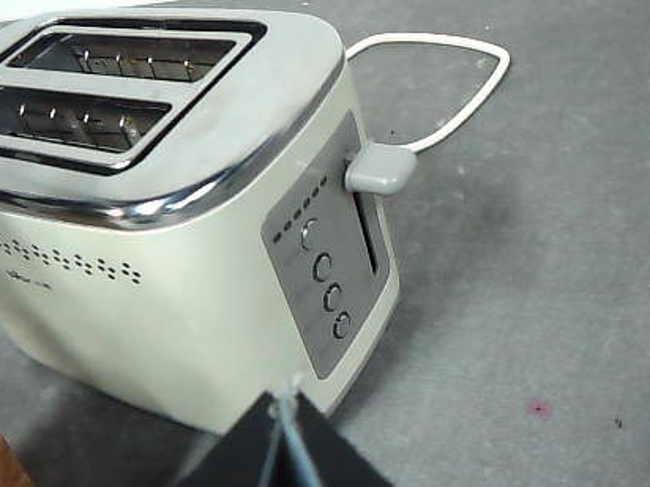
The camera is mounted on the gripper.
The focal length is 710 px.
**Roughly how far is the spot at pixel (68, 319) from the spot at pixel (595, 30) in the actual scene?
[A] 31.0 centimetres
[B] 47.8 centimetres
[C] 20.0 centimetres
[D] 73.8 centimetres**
B

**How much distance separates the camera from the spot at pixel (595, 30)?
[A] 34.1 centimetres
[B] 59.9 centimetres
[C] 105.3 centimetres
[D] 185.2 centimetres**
B

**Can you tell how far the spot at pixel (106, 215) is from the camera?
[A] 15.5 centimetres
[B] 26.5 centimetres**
B

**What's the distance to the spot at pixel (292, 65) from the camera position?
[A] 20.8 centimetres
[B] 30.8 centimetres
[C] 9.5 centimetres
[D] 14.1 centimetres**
B

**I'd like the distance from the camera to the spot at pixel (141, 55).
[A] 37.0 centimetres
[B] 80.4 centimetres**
A

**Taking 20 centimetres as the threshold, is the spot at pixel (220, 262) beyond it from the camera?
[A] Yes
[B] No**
A

